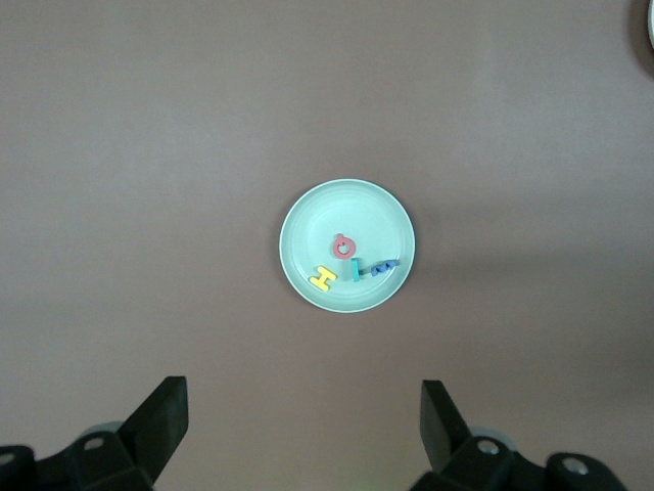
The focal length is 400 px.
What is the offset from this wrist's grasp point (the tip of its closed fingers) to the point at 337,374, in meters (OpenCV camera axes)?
(0.023, 0.142, 0.482)

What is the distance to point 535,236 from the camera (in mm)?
616

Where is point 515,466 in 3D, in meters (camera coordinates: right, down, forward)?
(0.047, 0.055, 0.100)

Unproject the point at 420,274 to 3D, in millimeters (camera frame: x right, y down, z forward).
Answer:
(141, 39, 621)

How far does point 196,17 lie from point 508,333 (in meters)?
0.671

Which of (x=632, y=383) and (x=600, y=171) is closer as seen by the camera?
(x=600, y=171)

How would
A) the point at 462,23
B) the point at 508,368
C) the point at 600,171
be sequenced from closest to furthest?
the point at 462,23, the point at 600,171, the point at 508,368

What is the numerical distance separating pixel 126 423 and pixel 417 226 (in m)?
0.536

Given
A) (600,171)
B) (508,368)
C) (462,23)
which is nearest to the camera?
(462,23)

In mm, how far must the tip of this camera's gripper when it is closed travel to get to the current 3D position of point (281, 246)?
429

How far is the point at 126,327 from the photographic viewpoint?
2.044 ft

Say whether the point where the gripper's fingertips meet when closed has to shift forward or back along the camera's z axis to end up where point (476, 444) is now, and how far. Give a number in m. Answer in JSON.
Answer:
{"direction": "back", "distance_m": 0.057}

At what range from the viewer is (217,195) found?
1.945ft

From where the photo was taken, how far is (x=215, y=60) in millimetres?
561

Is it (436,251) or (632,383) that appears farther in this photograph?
(632,383)

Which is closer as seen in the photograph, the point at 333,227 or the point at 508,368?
the point at 333,227

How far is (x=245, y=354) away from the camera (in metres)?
0.636

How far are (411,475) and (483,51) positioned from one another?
690 mm

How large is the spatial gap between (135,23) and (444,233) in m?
0.540

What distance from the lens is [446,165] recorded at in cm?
59.4

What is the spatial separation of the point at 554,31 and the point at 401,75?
230mm

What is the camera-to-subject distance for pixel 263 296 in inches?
24.43

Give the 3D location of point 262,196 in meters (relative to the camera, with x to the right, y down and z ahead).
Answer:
(-0.102, -0.079, 0.595)

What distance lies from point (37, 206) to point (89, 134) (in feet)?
0.445

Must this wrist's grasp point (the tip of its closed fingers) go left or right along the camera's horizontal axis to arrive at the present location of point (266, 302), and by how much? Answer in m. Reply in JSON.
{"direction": "left", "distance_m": 0.090}

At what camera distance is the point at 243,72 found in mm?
565

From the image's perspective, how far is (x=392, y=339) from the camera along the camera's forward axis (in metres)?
0.638
